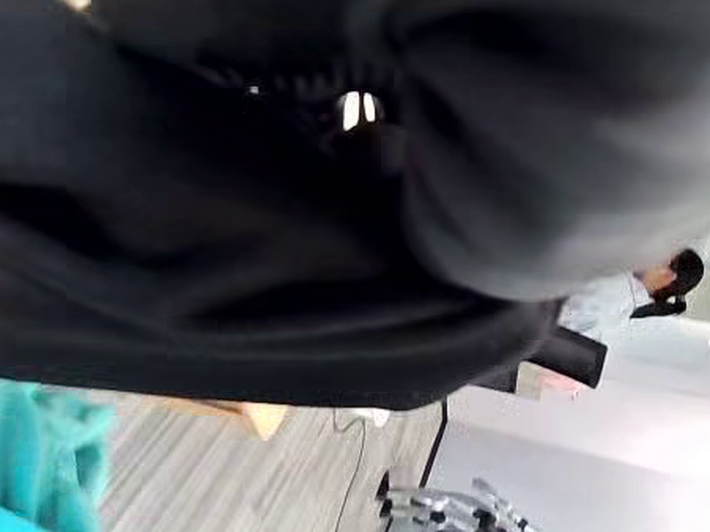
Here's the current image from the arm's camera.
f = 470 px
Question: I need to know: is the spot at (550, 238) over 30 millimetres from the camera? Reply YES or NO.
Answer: YES

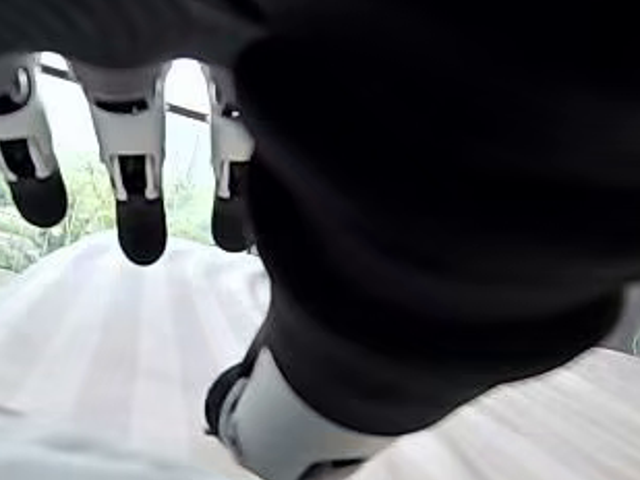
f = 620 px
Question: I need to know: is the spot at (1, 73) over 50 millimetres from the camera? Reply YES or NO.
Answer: YES

